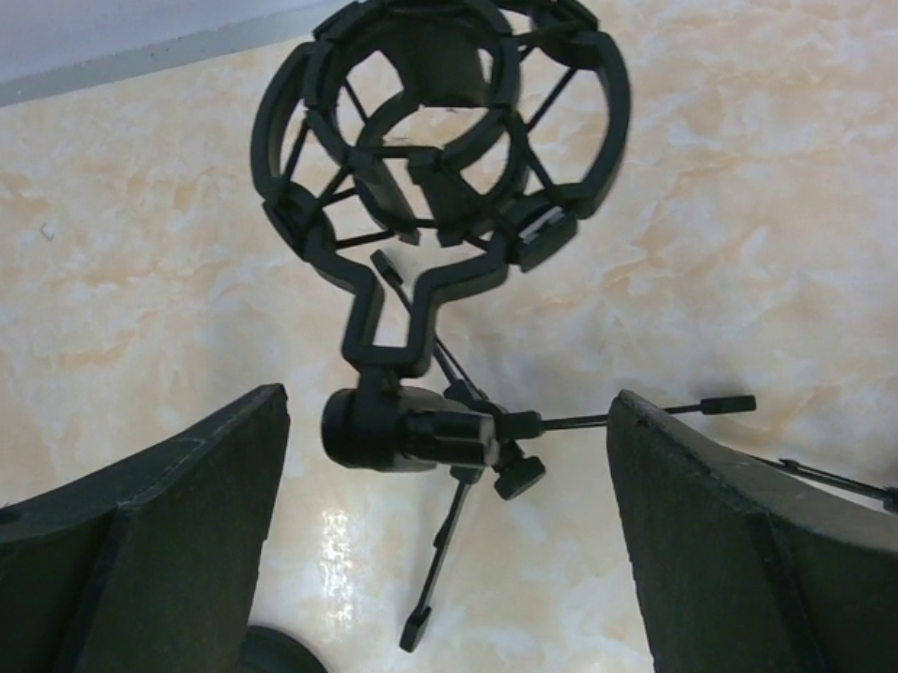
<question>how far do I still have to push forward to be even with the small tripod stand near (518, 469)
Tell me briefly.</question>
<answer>About 3.6 centimetres along the axis.</answer>
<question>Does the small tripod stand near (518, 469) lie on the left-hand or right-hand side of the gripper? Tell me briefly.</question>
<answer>Easy: right.</answer>
